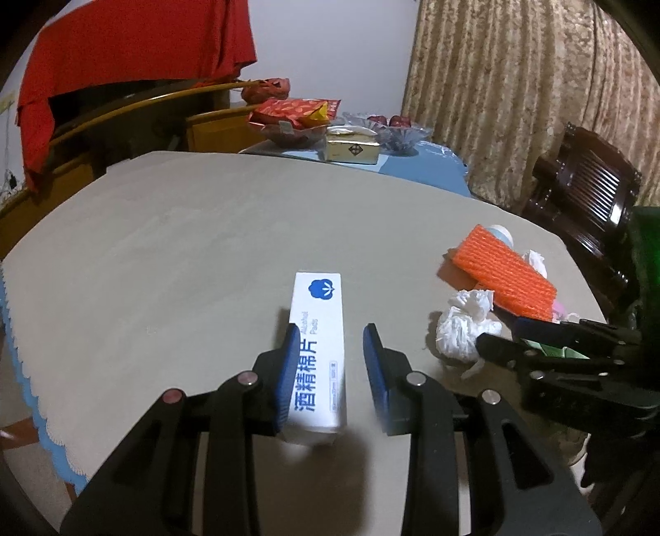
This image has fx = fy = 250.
Check whether the camera can see a white alcohol-pad box.
yep
Please tell me the depth of the blue-covered side table at pixel (425, 165) as seen from the camera. (in metres)
If it isn't there, say 'None'.
0.607
At which pixel can you see a beige table, and how far away, in metres? If it isn't there, say 'None'.
(186, 248), 0.269m
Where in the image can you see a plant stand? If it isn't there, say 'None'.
None
What is the distance between the camera and the spot at (320, 237)? (in metres)
0.303
